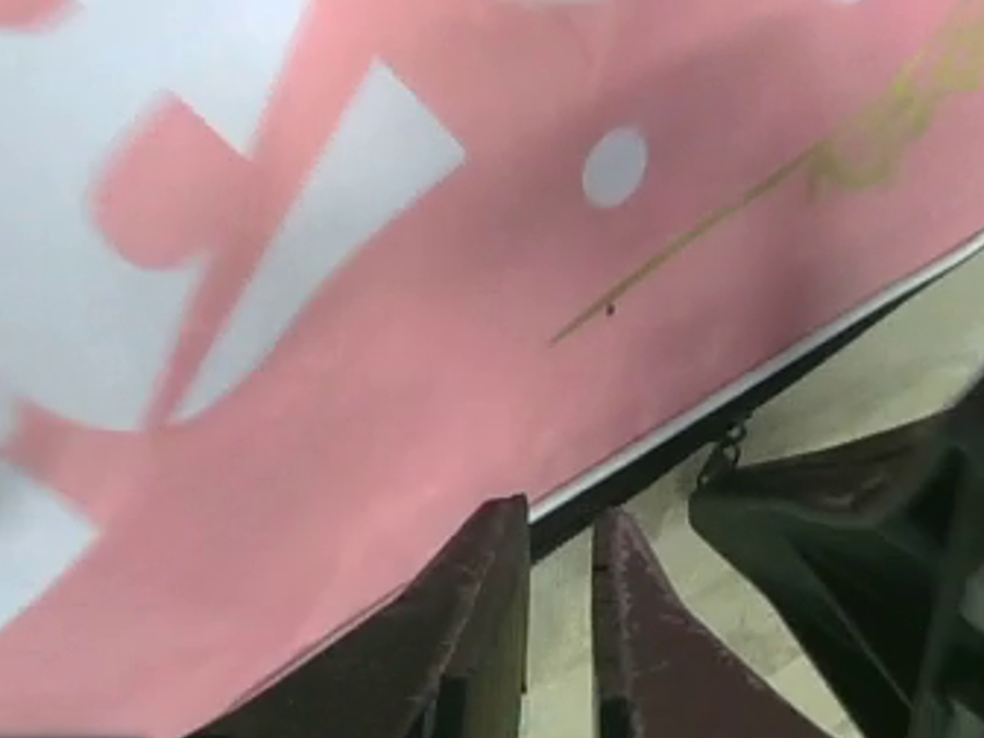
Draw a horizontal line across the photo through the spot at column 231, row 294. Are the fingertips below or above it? below
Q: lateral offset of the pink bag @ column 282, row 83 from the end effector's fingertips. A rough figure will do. left by 2 inches
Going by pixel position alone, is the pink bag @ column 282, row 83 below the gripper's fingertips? no
